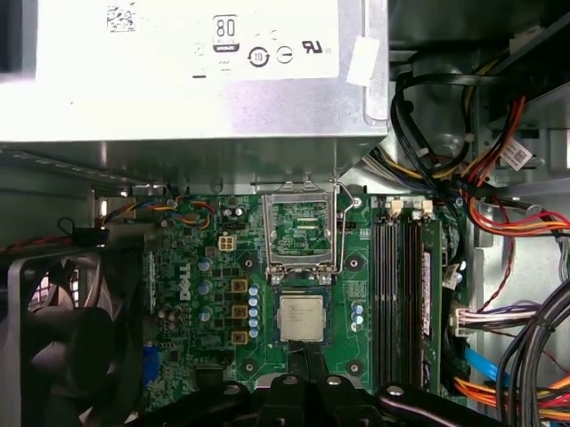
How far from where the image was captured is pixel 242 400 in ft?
0.34

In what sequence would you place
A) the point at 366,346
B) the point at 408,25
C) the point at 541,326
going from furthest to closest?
the point at 366,346, the point at 408,25, the point at 541,326

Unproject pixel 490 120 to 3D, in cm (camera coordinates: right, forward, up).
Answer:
(14.9, 25.3, 7.1)

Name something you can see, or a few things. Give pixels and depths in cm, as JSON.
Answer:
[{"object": "green motherboard", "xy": [206, 357], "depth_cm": 25.6}, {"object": "power supply", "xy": [179, 72], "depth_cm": 11.2}, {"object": "black fan", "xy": [53, 330], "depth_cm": 14.6}, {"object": "cpu", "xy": [302, 318], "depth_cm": 24.8}]

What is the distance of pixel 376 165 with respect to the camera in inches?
9.66

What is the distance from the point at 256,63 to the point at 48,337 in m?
0.14

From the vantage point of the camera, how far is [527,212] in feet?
0.72

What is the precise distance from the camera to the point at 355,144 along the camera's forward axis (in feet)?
0.41

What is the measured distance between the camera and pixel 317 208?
0.25 m

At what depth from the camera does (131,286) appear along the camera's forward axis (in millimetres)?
200

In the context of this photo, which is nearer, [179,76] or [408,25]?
[179,76]

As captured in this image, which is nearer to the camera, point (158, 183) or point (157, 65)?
point (157, 65)

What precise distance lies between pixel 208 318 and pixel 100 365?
3.77 inches

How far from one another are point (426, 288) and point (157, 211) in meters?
0.19

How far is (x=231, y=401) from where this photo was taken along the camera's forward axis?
0.10m

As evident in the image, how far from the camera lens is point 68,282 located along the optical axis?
0.493 ft

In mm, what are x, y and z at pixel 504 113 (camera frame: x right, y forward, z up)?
(149, 237, 71)

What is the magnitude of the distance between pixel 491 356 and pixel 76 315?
0.28 metres
